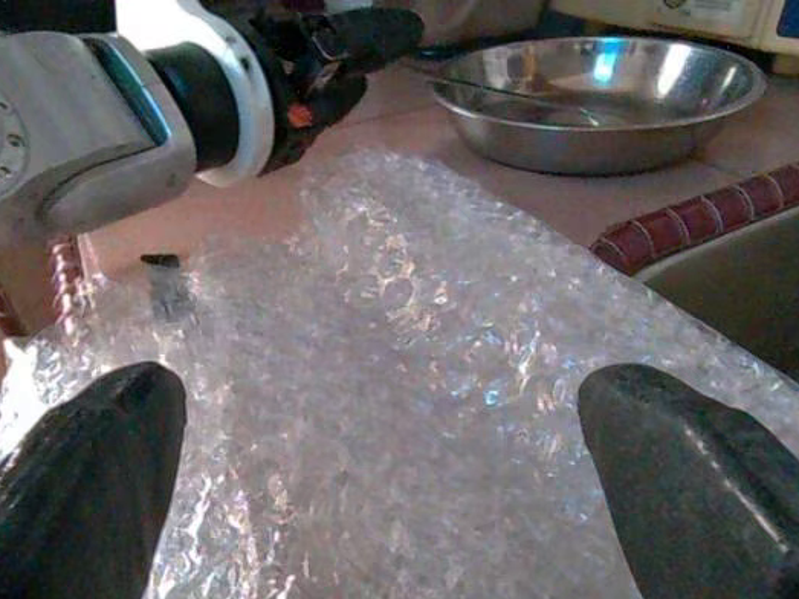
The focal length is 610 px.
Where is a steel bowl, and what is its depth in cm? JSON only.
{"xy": [627, 106], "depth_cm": 35.2}
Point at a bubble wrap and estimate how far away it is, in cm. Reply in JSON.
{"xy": [388, 558], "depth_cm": 11.9}
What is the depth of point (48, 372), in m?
0.187
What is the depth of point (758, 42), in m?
0.350
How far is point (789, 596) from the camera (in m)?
0.056
